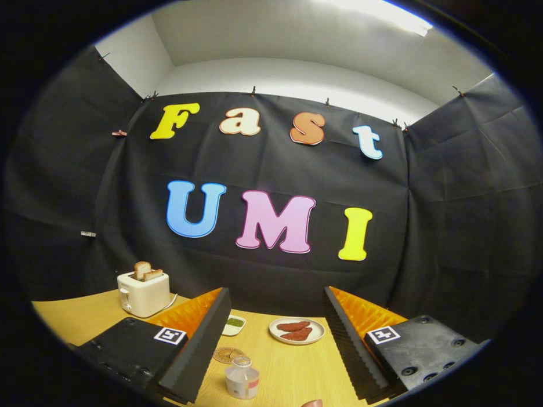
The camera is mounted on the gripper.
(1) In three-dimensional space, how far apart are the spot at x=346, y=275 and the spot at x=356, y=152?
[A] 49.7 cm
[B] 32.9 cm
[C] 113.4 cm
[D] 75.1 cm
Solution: [D] 75.1 cm
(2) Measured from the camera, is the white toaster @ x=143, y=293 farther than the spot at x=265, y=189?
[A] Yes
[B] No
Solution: [B] No
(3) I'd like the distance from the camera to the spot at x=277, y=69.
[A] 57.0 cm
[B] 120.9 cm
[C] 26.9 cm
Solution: [B] 120.9 cm
